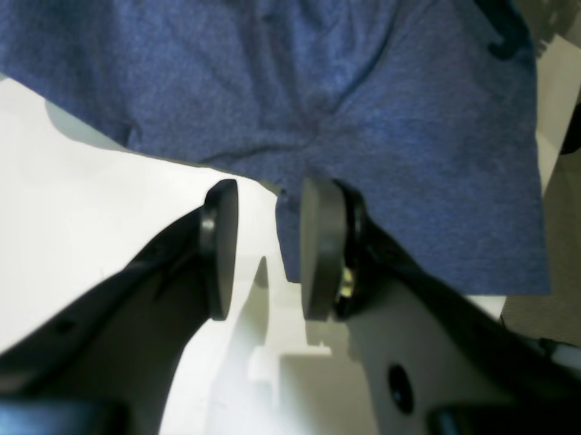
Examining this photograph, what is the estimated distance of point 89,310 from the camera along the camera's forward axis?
2.34 inches

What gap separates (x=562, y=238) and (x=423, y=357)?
1275 millimetres

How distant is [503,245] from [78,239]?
0.771ft

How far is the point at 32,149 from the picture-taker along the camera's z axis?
0.183 metres

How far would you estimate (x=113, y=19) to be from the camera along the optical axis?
180 mm

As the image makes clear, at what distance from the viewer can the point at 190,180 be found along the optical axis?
0.616 feet

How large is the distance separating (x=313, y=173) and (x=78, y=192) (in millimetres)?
132

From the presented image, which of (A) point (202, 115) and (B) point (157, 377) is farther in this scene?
(A) point (202, 115)

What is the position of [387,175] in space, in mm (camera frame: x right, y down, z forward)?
(54, -24, 187)

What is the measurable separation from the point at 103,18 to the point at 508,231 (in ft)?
0.821

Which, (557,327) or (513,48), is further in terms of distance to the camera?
(557,327)

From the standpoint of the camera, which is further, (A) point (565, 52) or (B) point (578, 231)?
(B) point (578, 231)

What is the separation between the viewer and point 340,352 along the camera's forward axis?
0.183m

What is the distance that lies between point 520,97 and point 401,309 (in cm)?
19.0

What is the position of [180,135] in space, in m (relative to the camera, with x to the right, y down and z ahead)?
(-0.061, -0.046, 0.183)

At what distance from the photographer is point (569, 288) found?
39.73 inches

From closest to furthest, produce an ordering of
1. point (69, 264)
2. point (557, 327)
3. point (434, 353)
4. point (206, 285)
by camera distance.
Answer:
point (434, 353), point (206, 285), point (69, 264), point (557, 327)

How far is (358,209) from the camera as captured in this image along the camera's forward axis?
0.091 meters

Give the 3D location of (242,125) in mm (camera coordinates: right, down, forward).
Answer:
(-27, -52, 184)

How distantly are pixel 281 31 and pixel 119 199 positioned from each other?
134 millimetres

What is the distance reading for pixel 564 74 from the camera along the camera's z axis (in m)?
0.219

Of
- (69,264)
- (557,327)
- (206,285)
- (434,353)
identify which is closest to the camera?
(434,353)

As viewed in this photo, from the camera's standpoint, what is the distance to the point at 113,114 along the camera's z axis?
0.171m
